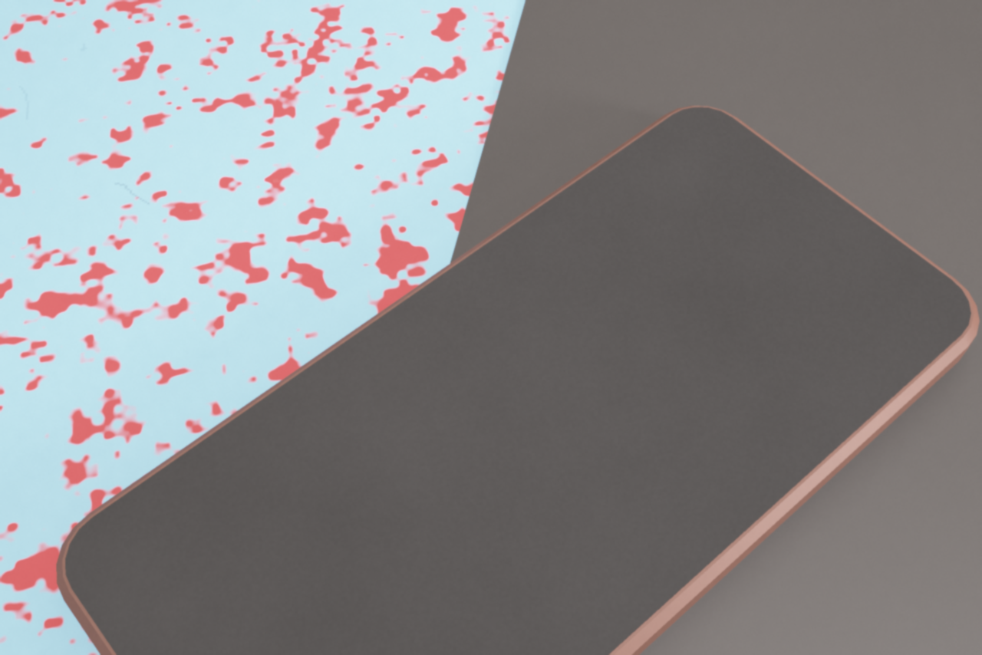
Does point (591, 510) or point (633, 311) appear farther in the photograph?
point (633, 311)

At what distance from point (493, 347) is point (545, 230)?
0.092ft

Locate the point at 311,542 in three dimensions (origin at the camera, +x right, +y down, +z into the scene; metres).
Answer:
(-0.029, 0.034, 0.180)

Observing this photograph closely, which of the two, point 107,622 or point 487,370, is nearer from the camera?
point 107,622

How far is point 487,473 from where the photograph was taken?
0.186 metres

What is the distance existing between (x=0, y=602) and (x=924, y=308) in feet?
0.548

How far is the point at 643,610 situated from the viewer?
0.173m

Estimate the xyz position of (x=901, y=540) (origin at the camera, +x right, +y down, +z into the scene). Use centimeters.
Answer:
(6.9, 3.6, 18.8)

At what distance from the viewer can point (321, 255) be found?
0.223m

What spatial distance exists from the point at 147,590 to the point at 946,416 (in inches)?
5.49

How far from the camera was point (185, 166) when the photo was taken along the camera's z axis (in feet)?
0.774

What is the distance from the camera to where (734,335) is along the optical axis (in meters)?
0.200

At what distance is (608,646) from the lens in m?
0.170

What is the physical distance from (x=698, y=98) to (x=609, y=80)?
20 millimetres

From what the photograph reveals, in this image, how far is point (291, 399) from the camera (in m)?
0.195

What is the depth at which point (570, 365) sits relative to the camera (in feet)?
0.648

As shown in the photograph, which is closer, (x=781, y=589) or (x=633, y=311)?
(x=781, y=589)

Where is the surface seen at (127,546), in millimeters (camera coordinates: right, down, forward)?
(-58, 35, 180)

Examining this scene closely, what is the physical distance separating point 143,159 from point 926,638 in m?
0.176

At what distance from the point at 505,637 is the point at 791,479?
0.177 ft

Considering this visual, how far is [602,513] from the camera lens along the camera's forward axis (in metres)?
0.182
